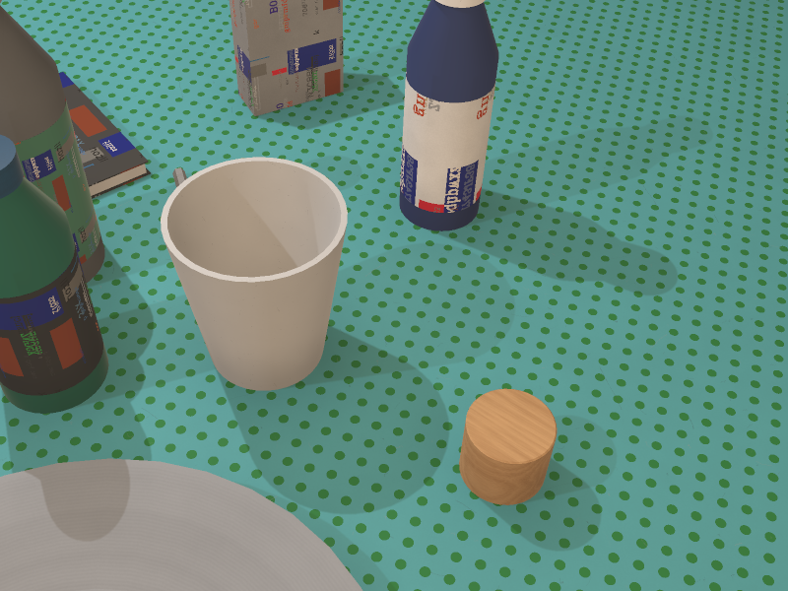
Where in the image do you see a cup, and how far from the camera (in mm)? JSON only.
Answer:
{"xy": [258, 239], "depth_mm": 498}

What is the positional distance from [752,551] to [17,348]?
351 millimetres

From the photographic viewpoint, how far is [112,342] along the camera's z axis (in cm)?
50.8

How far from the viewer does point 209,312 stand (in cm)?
44.1

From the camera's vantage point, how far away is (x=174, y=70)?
2.240 feet

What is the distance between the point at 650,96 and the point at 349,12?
24.2cm

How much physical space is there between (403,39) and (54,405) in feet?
1.29

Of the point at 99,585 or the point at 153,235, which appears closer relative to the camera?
the point at 99,585

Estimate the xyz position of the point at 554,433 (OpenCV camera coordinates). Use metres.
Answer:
(0.073, 0.063, 0.433)

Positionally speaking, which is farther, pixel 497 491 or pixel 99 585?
pixel 497 491

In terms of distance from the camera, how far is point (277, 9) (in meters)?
0.60

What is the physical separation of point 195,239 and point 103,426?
10.3 centimetres

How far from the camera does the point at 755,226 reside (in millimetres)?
590

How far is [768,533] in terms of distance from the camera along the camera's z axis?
443 millimetres

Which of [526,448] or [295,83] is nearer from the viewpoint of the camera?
[526,448]

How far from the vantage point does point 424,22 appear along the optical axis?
0.50 metres

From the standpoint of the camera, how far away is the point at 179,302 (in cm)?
52.9

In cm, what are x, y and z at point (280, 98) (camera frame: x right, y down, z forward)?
(-7.8, -13.5, 64.7)
